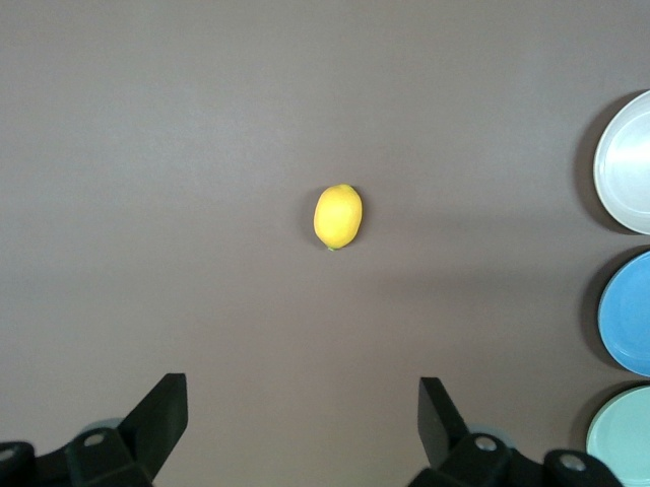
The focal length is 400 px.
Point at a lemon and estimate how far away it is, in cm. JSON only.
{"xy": [337, 215], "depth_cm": 50.6}
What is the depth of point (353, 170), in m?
0.55
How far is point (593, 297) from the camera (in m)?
0.58
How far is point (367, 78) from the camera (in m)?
0.53
